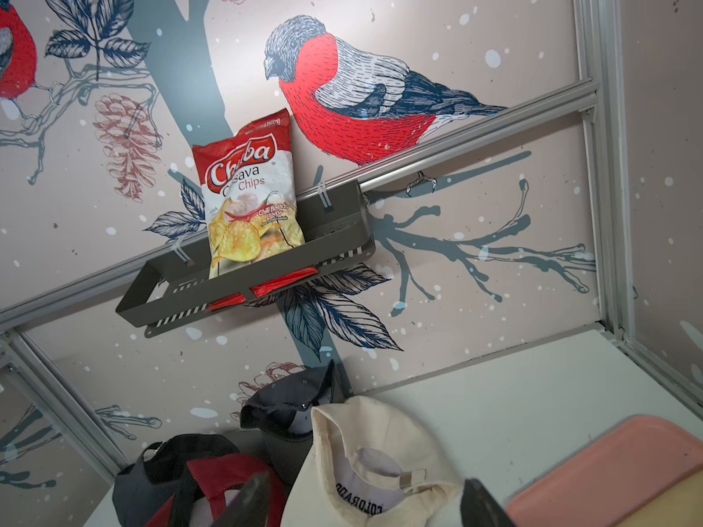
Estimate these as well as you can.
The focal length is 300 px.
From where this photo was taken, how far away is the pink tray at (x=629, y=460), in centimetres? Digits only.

36.6

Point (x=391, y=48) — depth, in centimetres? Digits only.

47.0

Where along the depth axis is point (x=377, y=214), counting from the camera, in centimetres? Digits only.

57.9

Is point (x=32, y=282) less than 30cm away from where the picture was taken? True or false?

false

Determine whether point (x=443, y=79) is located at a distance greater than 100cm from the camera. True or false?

false

